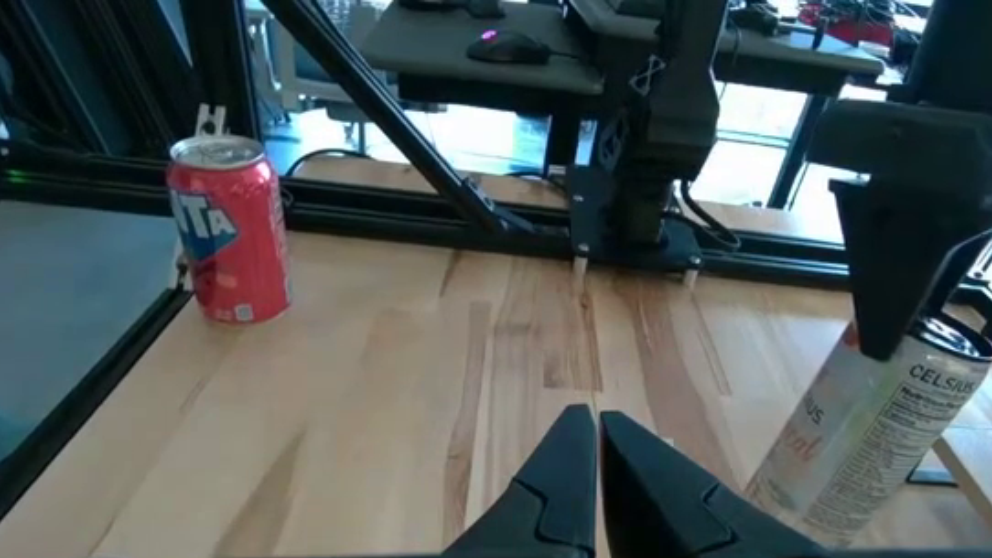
### To stop the silver can at pixel <877, 408> from being pushed sideways into the red can at pixel <222, 176>, which side of the silver can at pixel <877, 408> should a stopper go on, left or right, as the camera sees it?
left

### If things can only be pushed leftward in the camera's view, which of the silver can at pixel <877, 408> or the red can at pixel <222, 176> should be pushed to widen the gap between them?
the red can

### Suppose a haze effect is added that grows stronger toward the top of the picture; which of the red can at pixel <222, 176> or the silver can at pixel <877, 408> looks hazier?
the red can

### If you cropped rows off the top of the photo one at a time, which of the red can at pixel <222, 176> or the silver can at pixel <877, 408> would disappear first?
the red can

